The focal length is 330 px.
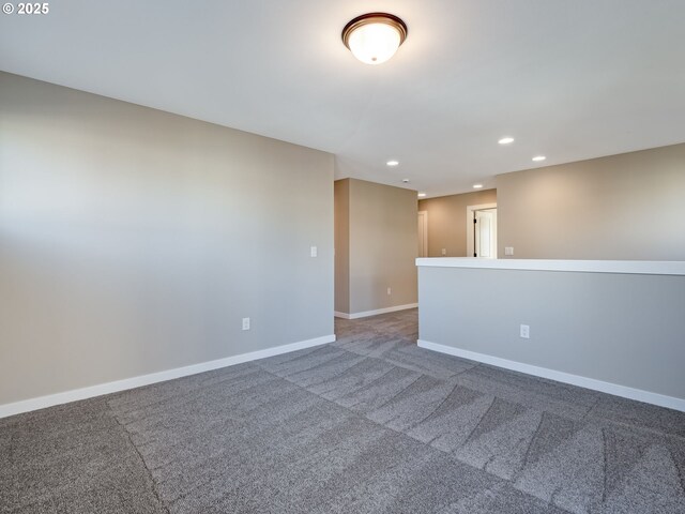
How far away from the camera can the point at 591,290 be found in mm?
2918

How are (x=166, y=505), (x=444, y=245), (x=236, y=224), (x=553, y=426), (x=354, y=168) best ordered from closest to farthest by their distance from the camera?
(x=166, y=505) < (x=553, y=426) < (x=236, y=224) < (x=354, y=168) < (x=444, y=245)

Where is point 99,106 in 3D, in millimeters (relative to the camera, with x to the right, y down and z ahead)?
(-2030, -1254, 2754)

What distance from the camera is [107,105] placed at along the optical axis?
2.79 m

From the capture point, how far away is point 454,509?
151 cm

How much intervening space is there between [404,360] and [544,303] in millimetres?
1507

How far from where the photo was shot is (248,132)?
3.61m

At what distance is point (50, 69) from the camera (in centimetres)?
238

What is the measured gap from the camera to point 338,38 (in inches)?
80.0

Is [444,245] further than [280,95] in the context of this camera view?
Yes

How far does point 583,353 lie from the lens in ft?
9.67

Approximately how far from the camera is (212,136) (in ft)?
11.0

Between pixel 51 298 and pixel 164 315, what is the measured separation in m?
0.82

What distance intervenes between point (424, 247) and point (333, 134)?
4.88 m

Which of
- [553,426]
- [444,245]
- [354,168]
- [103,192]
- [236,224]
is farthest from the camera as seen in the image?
[444,245]

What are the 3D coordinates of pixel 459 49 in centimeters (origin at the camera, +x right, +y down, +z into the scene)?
(76, -135, 215)

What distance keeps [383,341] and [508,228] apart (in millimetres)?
2862

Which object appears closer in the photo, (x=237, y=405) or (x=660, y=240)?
(x=237, y=405)

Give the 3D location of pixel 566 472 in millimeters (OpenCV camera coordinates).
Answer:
(1193, 1148, 1758)

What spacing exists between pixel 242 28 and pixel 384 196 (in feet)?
15.3

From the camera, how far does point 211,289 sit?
335 cm

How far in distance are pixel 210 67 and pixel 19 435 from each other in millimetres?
2777

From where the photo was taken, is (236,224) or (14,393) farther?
(236,224)
